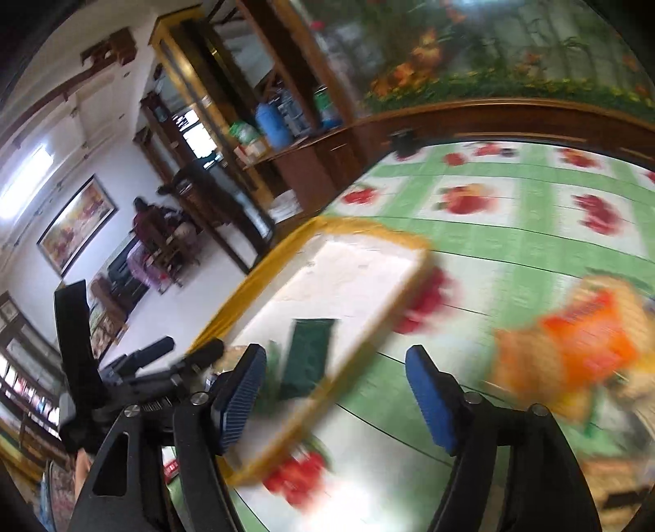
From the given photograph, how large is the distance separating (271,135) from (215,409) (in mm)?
1758

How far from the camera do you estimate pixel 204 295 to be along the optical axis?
7.341ft

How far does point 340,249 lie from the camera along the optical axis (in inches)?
13.52

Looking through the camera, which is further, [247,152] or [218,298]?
[218,298]

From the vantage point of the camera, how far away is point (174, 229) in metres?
2.668

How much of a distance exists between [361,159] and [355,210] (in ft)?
3.683

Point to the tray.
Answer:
(409, 262)

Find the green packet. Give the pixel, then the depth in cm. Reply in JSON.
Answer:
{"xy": [309, 356], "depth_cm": 24.5}

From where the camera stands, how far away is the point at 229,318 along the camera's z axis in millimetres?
305

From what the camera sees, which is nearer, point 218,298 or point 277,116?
point 277,116

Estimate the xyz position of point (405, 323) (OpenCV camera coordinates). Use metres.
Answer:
(0.067, 0.039, 0.226)

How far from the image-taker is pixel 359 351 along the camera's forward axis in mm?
191

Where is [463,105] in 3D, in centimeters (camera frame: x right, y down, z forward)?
(56.6, -77.1, 78.9)

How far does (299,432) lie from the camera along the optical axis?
0.175 meters

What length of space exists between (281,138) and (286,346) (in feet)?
5.266

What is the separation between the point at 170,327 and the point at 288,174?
1877 mm

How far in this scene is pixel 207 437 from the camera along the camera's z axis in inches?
2.42

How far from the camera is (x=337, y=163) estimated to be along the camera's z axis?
1.373 m

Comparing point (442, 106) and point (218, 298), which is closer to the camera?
point (442, 106)
